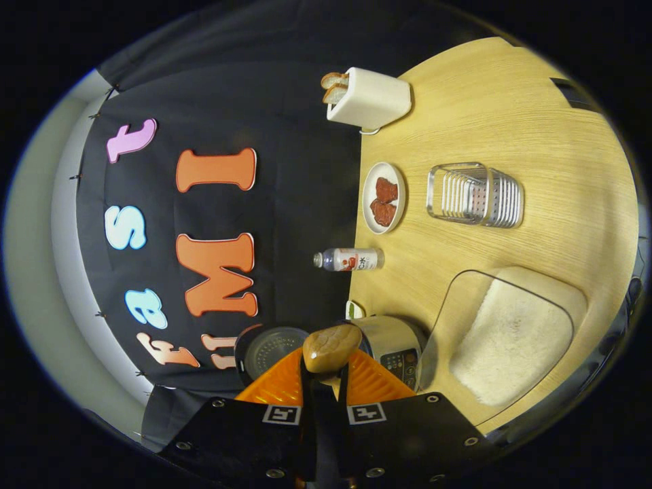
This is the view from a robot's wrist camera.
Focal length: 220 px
Point [376, 224]: more than 100 cm from the lens or not? Return a boolean.
Answer: False
Tell me how far into the scene point [164, 373] sits, measured from the camera. Round it.
Answer: About 77 cm.
Need to know the nearer one: point [238, 204] or point [224, 373].
Answer: Point [238, 204].
